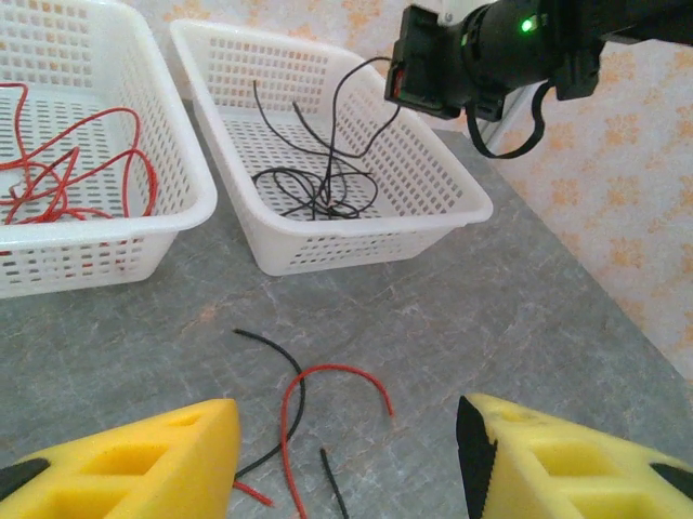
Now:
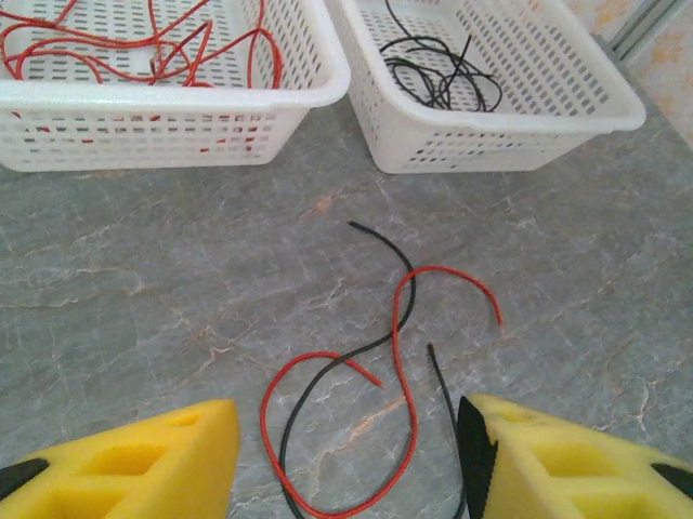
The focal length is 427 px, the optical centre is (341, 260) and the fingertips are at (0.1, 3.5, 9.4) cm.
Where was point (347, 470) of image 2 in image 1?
out of view
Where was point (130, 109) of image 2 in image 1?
out of view
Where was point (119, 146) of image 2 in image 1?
out of view
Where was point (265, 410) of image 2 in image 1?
out of view
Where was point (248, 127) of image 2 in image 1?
[115, 250]
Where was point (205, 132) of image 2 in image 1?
[68, 261]
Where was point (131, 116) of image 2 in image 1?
out of view
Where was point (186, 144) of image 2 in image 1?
[49, 273]
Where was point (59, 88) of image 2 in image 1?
out of view
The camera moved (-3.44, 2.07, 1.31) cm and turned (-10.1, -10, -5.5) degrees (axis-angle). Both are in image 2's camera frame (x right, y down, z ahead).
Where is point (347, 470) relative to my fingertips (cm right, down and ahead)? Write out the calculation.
Match in image 1: out of view, so can't triangulate
Depth by eye ~ 26.1 cm
Right of the camera ~ 0.4 cm
Down from the camera ~ 13.0 cm
From the fingertips = (right, down, depth) - fingertips = (0.4, 13.0, 26.1) - (0.1, 3.5, 9.4) = (0.3, 9.5, 16.7) cm
Between the fingers? no
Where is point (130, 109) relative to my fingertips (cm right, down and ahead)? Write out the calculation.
Match in image 1: out of view, so can't triangulate
Depth by eye ~ 22.7 cm
Right of the camera = (x - centre x) * depth / focal length = (130 - 341) * 22.7 / 427 = -11.2 cm
Down from the camera = (y - centre y) * depth / focal length = (109 - 260) * 22.7 / 427 = -8.0 cm
From the fingertips = (right, down, depth) - fingertips = (-11.2, -8.0, 22.7) - (0.1, 3.5, 9.4) = (-11.3, -11.5, 13.3) cm
Between the fingers? no
